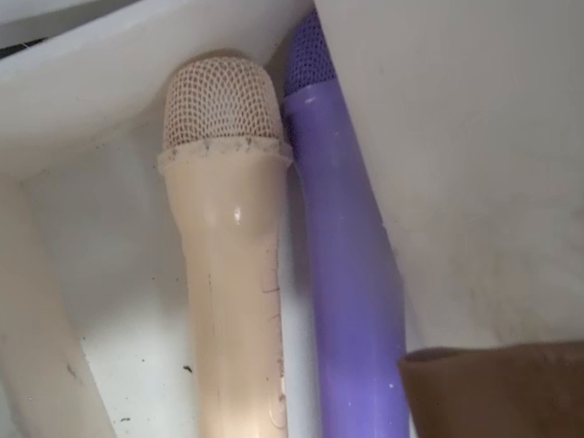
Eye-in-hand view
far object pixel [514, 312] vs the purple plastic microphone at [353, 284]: the purple plastic microphone at [353, 284]
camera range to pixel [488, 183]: 8cm
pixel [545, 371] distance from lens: 7cm
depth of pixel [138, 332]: 18cm
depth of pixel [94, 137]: 17cm
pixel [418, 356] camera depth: 8cm
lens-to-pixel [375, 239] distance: 15cm
